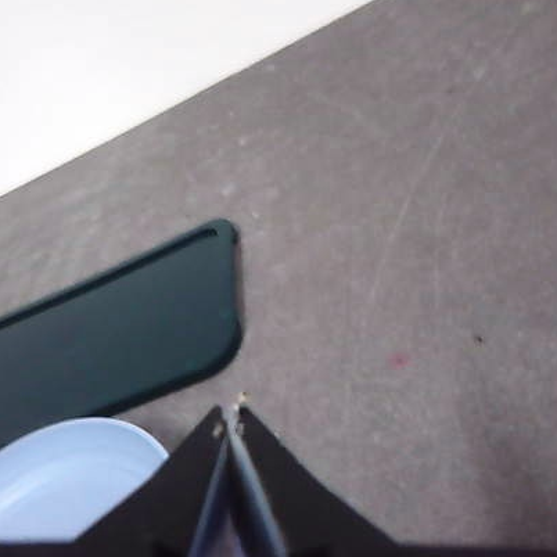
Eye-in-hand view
1. In the picture, is the plate seen at 63,475 further left or further right than the black tray seen at 150,327?
[A] left
[B] right
A
2. To get to the black tray seen at 150,327, does the plate seen at 63,475 need to travel up or down in the frame?
[A] down
[B] up
B
